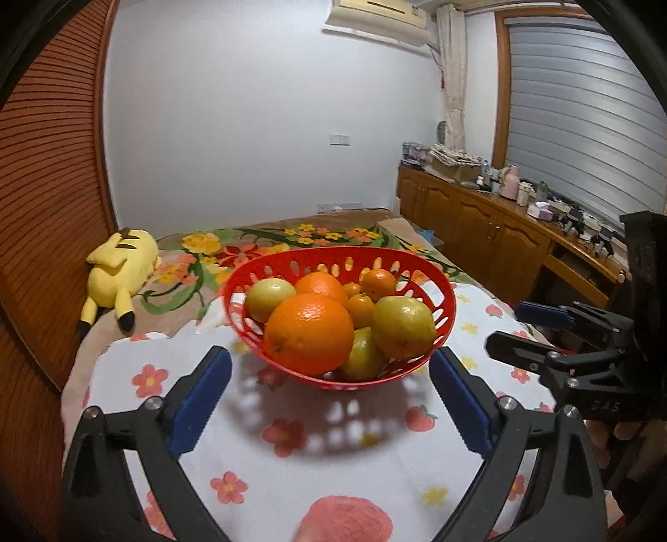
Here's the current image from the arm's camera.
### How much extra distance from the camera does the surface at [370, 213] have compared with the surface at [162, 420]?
143 centimetres

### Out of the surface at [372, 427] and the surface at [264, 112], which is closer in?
the surface at [372, 427]

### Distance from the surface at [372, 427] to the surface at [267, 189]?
199 centimetres

